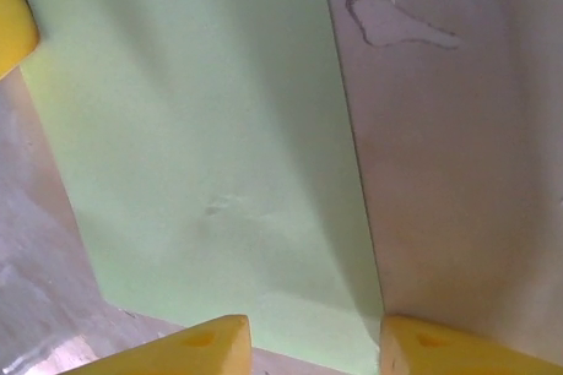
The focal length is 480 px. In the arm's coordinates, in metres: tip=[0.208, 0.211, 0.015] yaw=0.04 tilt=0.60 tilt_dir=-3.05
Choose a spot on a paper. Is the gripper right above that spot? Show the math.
Paper: at (183, 72)
Going straight down, the gripper lands at: (337, 317)
Offset right in the picture: about -0.035 m
Offset up in the picture: about 0.045 m
Picture right, in the arm's axes = (cos(yaw), sin(yaw)) = (cos(0.04), sin(0.04)) = (0.999, 0.040)
Picture up, in the arm's axes = (-sin(yaw), cos(yaw)) = (-0.040, 0.999)
Move = offset right * picture right + offset up * picture up = -0.035 * (0.999, 0.040) + 0.045 * (-0.040, 0.999) = (-0.037, 0.044) m
New position = tip + move = (0.208, 0.211) + (-0.037, 0.044) = (0.171, 0.255) m
Length of the move = sqrt((-0.037)^2 + 0.044^2) = 0.057 m
Lined up (within 0.02 m)? 0.057 >= 0.02, so no
